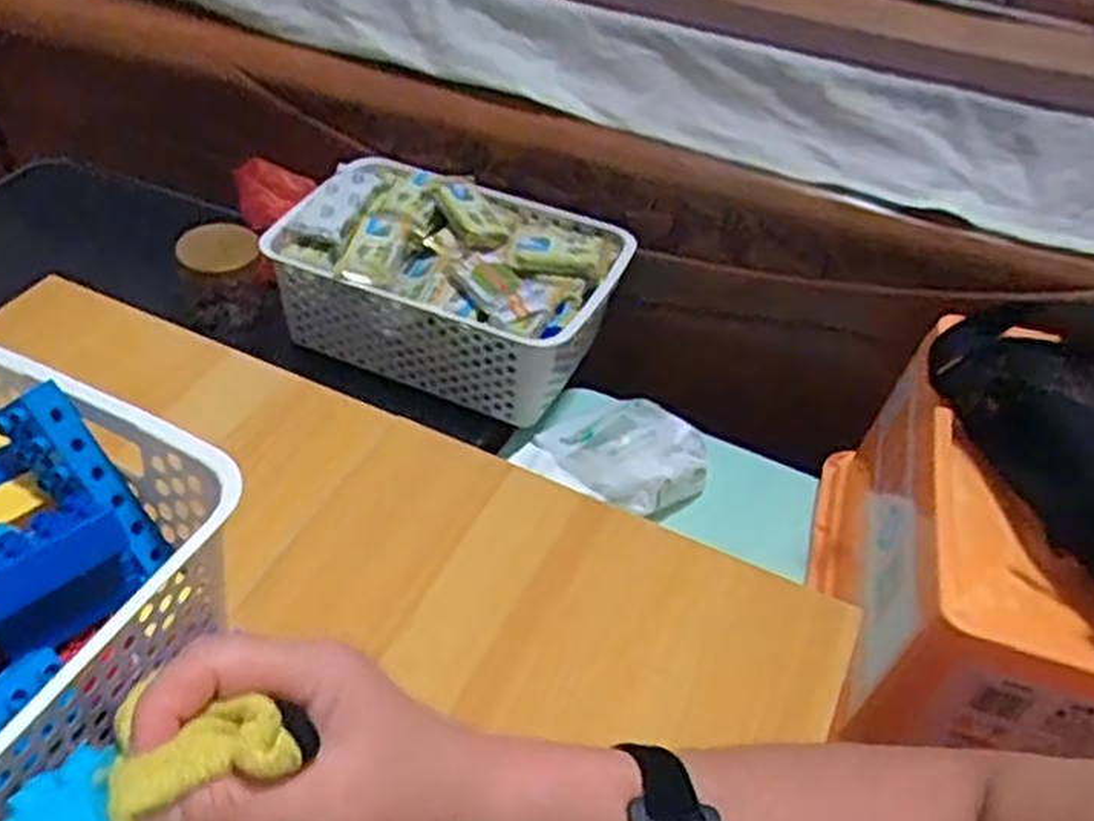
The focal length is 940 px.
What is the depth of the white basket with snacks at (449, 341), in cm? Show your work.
Opposite edges: (278, 219), (595, 339)
Actual size ≈ 32.1 cm
Size in pixels = √((595 - 278)² + (339 - 219)²) = 339 px
Depth = focal length × actual size / size in pixels = 940 × 32.1 / 339 = 89.0 cm
